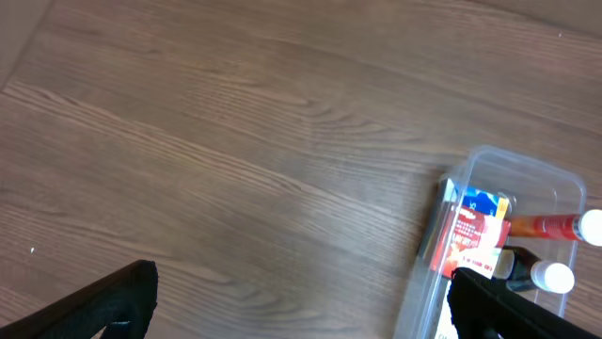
The lateral move that lines the hand up with the container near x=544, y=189 is 29.8 centimeters right.
Counting only the direction the gripper points, the container is ahead of the jaw tips by 25.4 centimeters.
